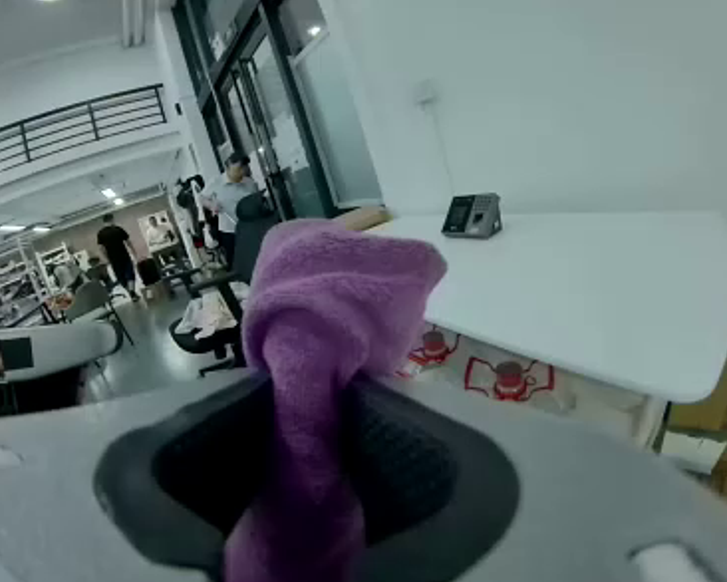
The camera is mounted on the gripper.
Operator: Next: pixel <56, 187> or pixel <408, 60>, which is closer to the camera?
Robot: pixel <408, 60>
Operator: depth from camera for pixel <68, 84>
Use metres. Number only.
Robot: 2.71
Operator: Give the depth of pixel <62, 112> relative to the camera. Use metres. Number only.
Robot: 2.77
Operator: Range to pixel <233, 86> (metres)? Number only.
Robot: 2.54
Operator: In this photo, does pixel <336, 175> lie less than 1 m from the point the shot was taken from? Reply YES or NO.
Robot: NO
